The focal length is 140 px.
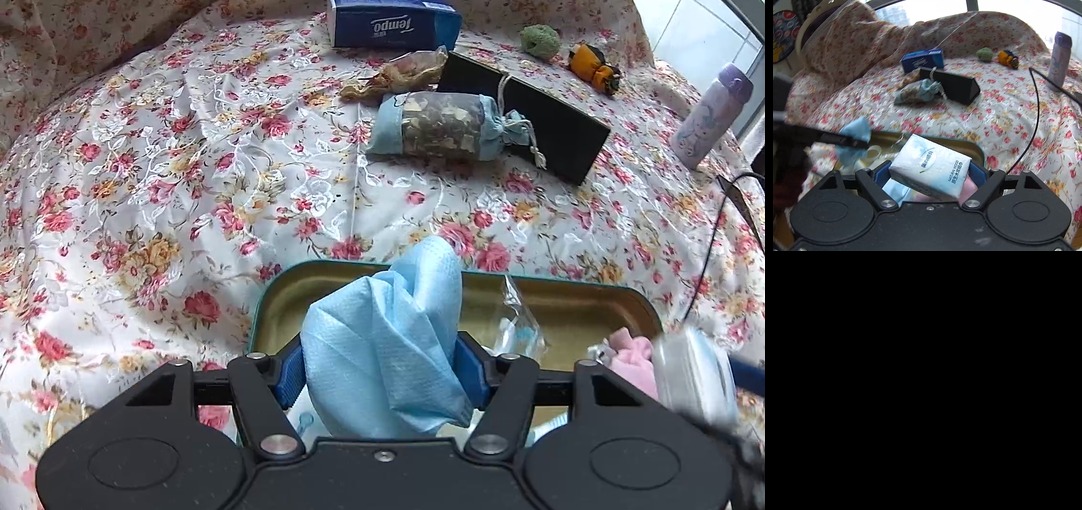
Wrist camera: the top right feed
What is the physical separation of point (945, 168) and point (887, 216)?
6.7 centimetres

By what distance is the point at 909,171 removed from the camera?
0.106 meters

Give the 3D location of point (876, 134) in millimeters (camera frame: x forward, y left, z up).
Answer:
(325, 130, -20)

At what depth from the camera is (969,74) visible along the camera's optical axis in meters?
0.439

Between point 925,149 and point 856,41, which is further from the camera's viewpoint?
point 856,41

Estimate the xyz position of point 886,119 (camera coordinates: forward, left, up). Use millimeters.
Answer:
(357, 113, 19)

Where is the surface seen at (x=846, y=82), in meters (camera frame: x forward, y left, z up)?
(0.668, 0.461, 0.239)

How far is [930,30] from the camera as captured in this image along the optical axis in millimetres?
560

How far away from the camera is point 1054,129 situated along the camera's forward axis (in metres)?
0.193

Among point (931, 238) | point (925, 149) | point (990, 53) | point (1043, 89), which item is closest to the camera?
point (931, 238)

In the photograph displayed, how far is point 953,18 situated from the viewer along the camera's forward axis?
1.668 feet

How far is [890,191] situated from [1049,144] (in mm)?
264

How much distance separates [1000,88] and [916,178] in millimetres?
360

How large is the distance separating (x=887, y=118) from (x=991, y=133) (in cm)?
25.4

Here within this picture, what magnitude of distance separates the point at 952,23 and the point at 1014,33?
0.277m

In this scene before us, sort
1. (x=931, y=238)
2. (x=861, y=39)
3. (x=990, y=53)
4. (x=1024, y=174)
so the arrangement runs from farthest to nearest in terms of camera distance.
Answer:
(x=861, y=39) → (x=990, y=53) → (x=1024, y=174) → (x=931, y=238)

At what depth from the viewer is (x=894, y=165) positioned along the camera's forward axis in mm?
108

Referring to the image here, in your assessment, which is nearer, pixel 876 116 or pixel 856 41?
pixel 876 116

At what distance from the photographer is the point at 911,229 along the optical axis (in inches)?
1.65

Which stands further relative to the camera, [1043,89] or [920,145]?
[1043,89]

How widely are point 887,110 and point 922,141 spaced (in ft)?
0.933

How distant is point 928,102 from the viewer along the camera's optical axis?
371 millimetres

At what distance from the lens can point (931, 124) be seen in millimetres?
316
